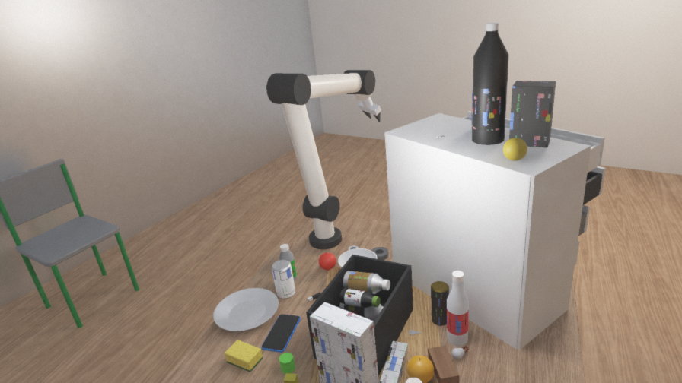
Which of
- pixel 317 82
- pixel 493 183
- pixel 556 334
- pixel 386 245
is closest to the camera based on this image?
pixel 493 183

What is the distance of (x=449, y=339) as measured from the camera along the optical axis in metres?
1.338

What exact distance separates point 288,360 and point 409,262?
0.525 metres

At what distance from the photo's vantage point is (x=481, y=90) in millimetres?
1213

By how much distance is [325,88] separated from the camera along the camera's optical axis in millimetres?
1698

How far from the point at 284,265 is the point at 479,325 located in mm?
653

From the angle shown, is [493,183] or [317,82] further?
[317,82]

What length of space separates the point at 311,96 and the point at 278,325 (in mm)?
793

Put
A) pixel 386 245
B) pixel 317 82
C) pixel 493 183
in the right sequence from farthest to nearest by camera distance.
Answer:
pixel 386 245
pixel 317 82
pixel 493 183

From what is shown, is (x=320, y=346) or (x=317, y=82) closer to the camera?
(x=320, y=346)

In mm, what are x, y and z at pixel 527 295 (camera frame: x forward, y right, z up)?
(1220, 491, -276)

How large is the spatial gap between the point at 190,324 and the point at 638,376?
222.3cm

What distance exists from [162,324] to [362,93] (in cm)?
174.9

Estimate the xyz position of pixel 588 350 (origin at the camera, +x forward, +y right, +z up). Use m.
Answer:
(2.156, 1.155, -0.744)

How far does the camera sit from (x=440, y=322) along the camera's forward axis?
1.398 m

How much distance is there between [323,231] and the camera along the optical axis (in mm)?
1858

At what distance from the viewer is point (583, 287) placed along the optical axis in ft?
8.388

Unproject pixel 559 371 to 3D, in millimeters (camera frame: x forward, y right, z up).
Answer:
(1212, 572, -474)

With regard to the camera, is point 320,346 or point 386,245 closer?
point 320,346

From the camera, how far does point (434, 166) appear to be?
1315mm

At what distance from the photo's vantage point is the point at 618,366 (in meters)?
2.058

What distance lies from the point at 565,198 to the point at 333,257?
83.4cm

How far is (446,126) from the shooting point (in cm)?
144.4
